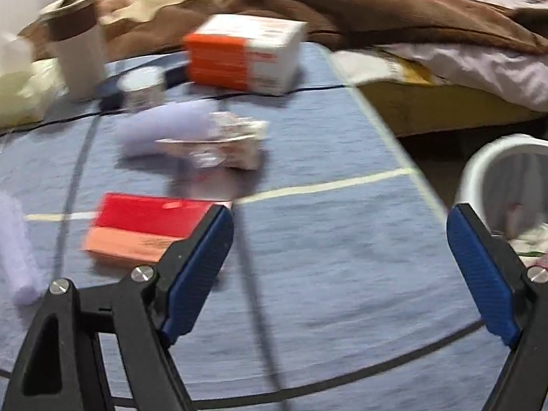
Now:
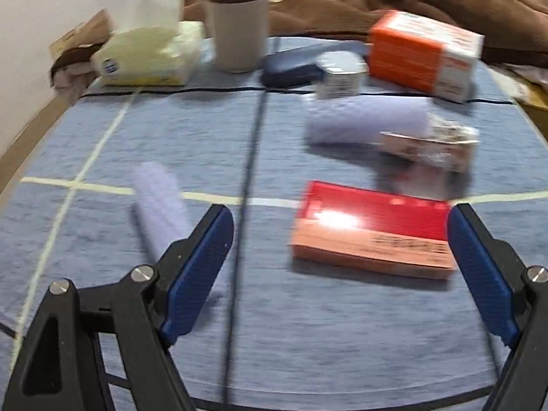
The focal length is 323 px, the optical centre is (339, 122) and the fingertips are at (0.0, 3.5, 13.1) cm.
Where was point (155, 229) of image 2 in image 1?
[9, 248]
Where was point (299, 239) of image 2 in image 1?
[90, 245]
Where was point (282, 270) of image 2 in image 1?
[86, 273]
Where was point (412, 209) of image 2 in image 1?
[182, 211]
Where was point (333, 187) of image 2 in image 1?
[122, 197]
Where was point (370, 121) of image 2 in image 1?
[152, 131]
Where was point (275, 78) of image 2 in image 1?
[107, 102]
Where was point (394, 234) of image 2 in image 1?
[160, 236]
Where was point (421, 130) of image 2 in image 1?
[203, 132]
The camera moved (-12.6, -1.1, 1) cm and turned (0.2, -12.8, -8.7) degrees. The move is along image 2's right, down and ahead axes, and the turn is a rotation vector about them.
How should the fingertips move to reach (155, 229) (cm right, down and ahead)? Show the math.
In image 1: (9, 248)
Lens distortion: too large to triangulate
Estimated depth ≈ 17.4 cm
Right of the camera ≈ -11.7 cm
Down from the camera ≈ 6.8 cm
Offset = (right, down, depth) - fingertips = (-11.7, 6.8, 17.4) - (0.0, 3.5, 13.1) = (-11.7, 3.3, 4.3) cm
Between the fingers? no
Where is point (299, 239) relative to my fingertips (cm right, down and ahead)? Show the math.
In image 1: (90, 245)
Lens distortion: too large to triangulate
Estimated depth ≈ 19.7 cm
Right of the camera ≈ -2.5 cm
Down from the camera ≈ 7.5 cm
Offset = (right, down, depth) - fingertips = (-2.5, 7.5, 19.7) - (0.0, 3.5, 13.1) = (-2.5, 4.0, 6.6) cm
Between the fingers? no
